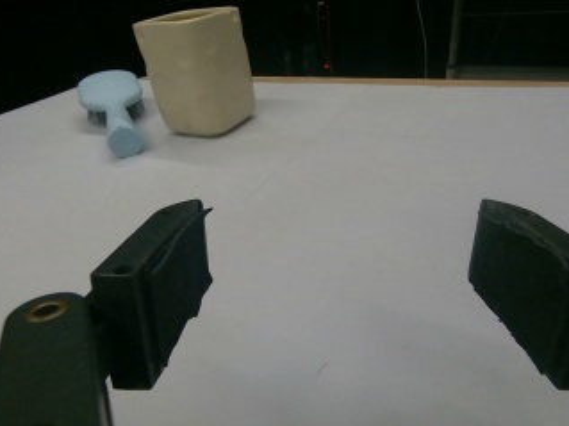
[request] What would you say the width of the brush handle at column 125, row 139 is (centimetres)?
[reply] Around 2.6 cm, I'd say.
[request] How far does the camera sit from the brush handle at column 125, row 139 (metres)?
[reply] About 0.362 m from the camera.
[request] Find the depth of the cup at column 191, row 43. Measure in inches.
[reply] Roughly 13.1 in.
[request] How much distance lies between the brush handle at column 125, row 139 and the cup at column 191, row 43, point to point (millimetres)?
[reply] About 109 mm, straight-line.
